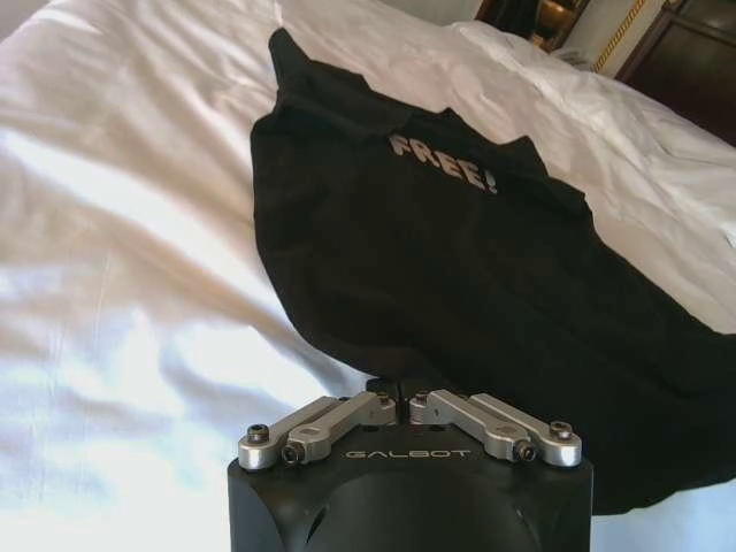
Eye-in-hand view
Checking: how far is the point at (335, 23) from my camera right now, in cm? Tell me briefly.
The point at (335, 23) has a depth from the camera of 96.2 centimeters.
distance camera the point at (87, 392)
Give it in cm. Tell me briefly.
Seen from the camera, the point at (87, 392) lies at a depth of 21.0 centimeters.
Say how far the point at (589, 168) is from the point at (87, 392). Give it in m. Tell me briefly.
The distance separating the point at (589, 168) and the point at (87, 392) is roughly 0.911 meters.
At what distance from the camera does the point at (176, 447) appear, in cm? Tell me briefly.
Relative to the camera, the point at (176, 447) sits at a depth of 21.5 centimeters.
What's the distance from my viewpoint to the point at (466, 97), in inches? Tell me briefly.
The point at (466, 97) lies at roughly 36.3 inches from the camera.
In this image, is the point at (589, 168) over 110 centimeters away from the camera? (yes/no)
no
